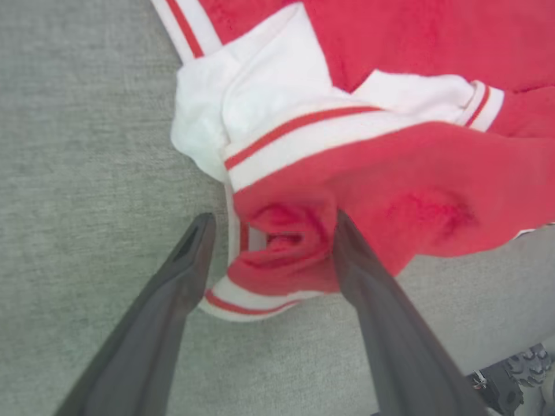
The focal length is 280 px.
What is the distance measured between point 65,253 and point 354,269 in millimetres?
102

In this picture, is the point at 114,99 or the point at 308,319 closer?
the point at 114,99

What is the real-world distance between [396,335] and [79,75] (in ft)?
0.422

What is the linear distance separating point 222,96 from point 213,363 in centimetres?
11.1

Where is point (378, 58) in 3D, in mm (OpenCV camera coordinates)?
(44, -66, 121)

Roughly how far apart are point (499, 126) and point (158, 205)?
0.166 metres

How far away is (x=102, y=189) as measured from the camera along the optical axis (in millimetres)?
104

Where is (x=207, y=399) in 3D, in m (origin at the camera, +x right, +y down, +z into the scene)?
(-0.031, 0.086, 0.128)

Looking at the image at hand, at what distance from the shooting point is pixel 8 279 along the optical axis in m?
0.100

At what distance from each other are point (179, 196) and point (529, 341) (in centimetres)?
25.3

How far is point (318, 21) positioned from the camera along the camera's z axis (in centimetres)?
11.1

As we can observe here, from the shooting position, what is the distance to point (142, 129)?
105mm

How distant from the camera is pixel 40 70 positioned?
0.096m

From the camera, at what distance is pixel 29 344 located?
105 mm

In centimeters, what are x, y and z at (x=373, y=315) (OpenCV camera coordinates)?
(2.4, 2.7, 7.0)

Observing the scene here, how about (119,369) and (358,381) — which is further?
(358,381)

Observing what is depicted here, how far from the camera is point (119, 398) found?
5.3 cm

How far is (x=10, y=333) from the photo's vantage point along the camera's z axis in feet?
0.337

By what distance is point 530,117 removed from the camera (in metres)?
0.145

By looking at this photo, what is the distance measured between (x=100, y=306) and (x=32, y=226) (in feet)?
0.124

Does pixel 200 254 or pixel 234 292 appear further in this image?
pixel 234 292

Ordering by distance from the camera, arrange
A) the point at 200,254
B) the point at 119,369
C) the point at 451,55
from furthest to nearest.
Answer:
the point at 451,55, the point at 200,254, the point at 119,369

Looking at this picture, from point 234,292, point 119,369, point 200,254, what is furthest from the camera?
point 234,292
